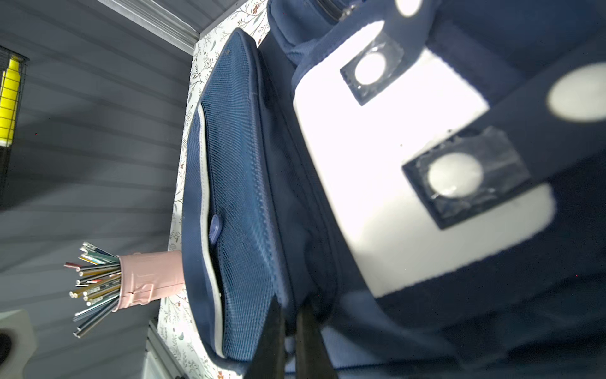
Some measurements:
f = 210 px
### how far away is the spot at 48,357 from the camera in this shot
Roughly is fine.
around 424 mm

### Compute the depth of the spot at 226,87 in camera coordinates. Roughly is fine.
around 157 mm

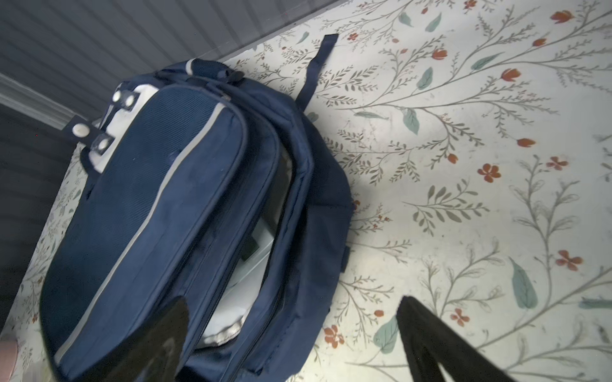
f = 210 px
### how far away is the spot at 293,175 from the camera in this shot
Roughly is fine.
around 212 mm

### Compute the depth of the spot at 426,54 in camera coordinates. Roughly is fine.
around 268 mm

